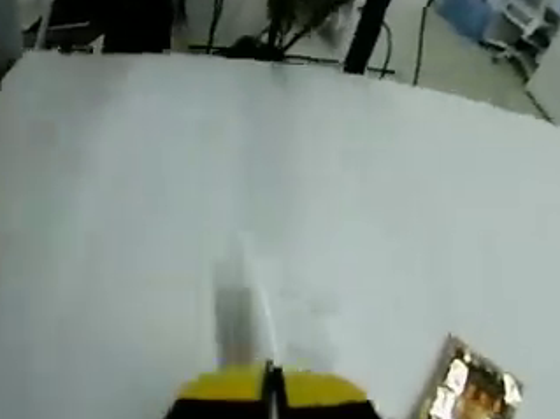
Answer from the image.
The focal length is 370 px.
Input: In this photo, does pixel x=23, y=204 lie less than 3.4 inches from the point the shot was taken from? (yes/no)
Output: no
Input: The large round white table at x=423, y=239 farther than the gold sachet at x=466, y=400 by?
Output: approximately 3.0 inches
Input: Say the depth of pixel x=57, y=60.
Output: approximately 11.3 inches
